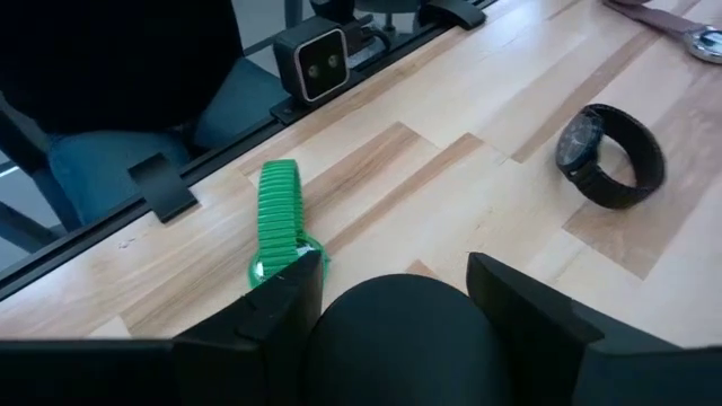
Operator check: the green watch seen at column 287, row 243 left or right of TCP?
left

how far do I still have to push forward to be even with the green watch seen at column 287, row 243
Round it.
roughly 7 cm

